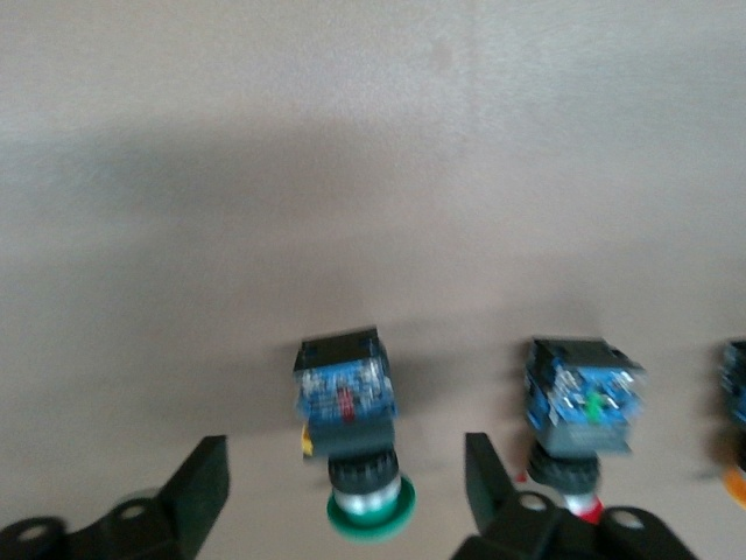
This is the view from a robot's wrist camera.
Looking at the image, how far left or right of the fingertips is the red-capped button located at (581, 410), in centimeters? Right 9.1 cm.
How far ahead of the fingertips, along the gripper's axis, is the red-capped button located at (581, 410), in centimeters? Approximately 1.1 cm.
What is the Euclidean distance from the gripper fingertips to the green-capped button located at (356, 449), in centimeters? Approximately 0.6 cm.
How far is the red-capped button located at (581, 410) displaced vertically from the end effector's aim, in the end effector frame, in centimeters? Up 0.9 cm.
